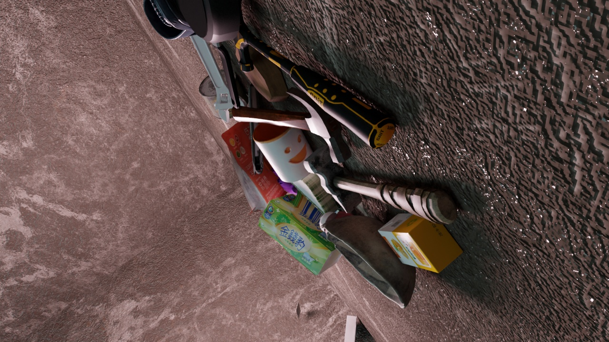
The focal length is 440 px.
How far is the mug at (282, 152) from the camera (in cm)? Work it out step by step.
Edges: (260, 123), (298, 180)
Actual size ≈ 12.7 cm
Size in pixels = sqrt((298 - 260)^2 + (180 - 123)^2) = 69 px
Distance = focal length * actual size / size in pixels = 440 * 12.7 / 69 = 81.0 cm
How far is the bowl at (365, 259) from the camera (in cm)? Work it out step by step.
Edges: (332, 214), (410, 299)
Actual size ≈ 18.3 cm
Size in pixels = sqrt((410 - 332)^2 + (299 - 214)^2) = 115 px
Distance = focal length * actual size / size in pixels = 440 * 18.3 / 115 = 70.0 cm
